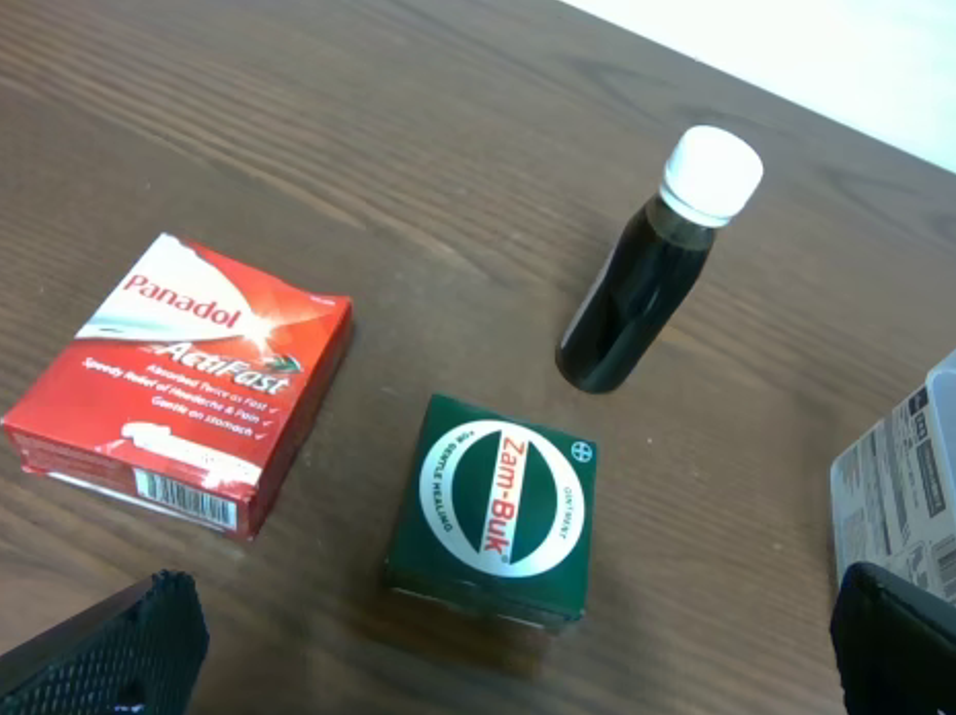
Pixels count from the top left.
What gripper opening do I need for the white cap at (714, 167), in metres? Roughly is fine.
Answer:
About 0.03 m, judging by the image.
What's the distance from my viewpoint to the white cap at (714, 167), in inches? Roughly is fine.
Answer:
About 9 in.
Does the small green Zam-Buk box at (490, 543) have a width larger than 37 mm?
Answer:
yes
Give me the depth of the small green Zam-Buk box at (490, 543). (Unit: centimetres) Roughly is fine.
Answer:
About 21 cm.
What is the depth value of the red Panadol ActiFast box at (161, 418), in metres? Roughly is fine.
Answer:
Estimated at 0.19 m.
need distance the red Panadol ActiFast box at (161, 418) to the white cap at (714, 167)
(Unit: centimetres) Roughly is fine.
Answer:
Roughly 19 cm.
